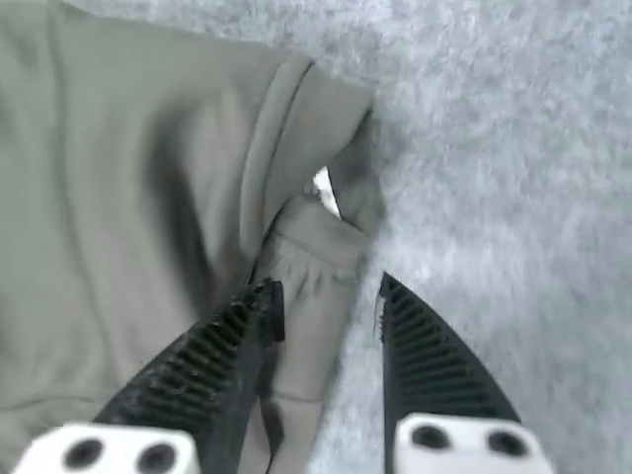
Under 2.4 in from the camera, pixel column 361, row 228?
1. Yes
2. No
2. No
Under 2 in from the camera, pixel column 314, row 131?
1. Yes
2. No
2. No
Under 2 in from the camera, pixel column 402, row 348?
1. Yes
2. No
2. No
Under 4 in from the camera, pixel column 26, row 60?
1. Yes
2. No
2. No
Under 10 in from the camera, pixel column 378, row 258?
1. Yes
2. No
1. Yes
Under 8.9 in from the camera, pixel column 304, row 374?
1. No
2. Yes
2. Yes
